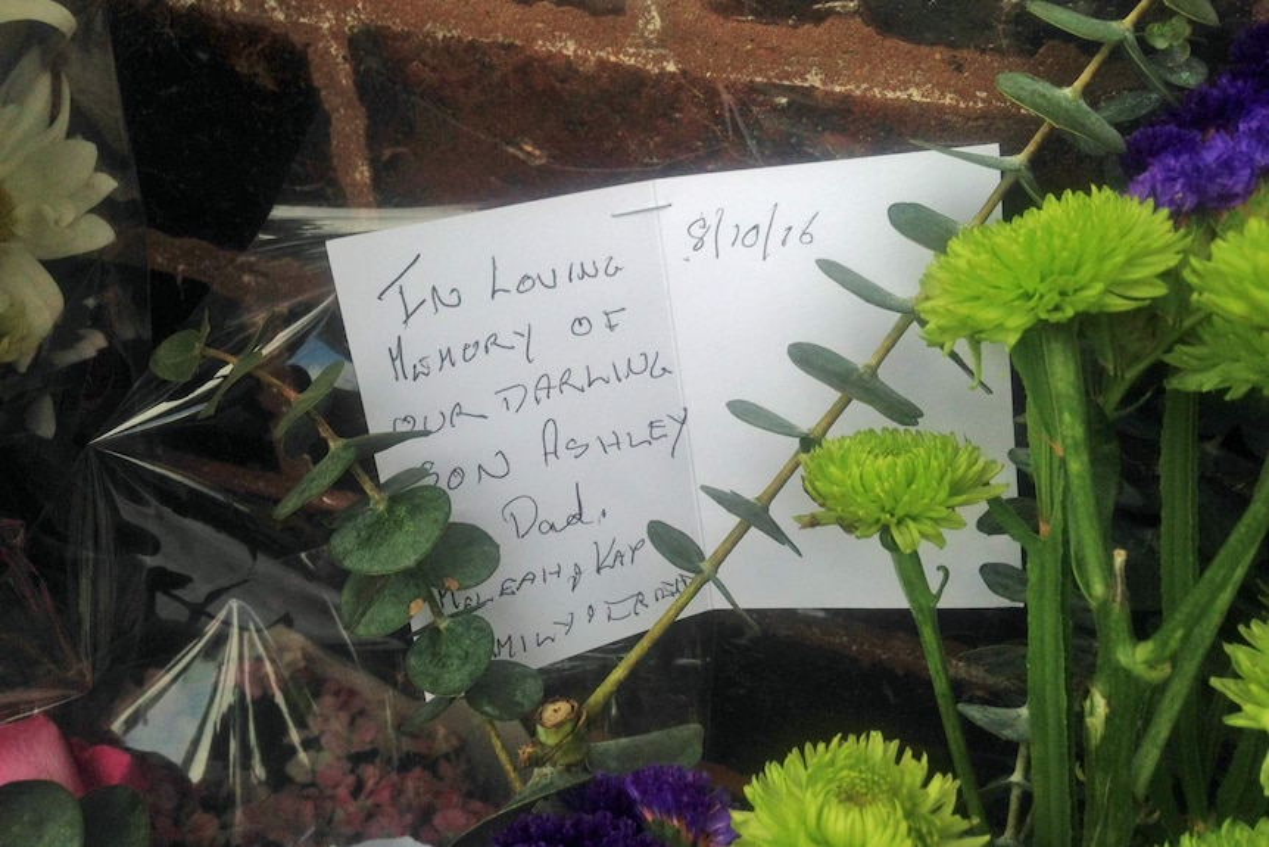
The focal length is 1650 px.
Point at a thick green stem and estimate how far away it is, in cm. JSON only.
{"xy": [1182, 564], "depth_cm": 38.9}
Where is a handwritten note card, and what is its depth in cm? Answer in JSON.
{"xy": [651, 377], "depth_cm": 50.3}
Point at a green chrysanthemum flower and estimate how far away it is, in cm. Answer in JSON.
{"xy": [1047, 268], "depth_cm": 34.4}
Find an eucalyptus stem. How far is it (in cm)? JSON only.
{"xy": [732, 539], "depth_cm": 48.3}
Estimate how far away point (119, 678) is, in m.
0.476
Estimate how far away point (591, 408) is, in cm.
50.2
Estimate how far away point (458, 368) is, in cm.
49.2
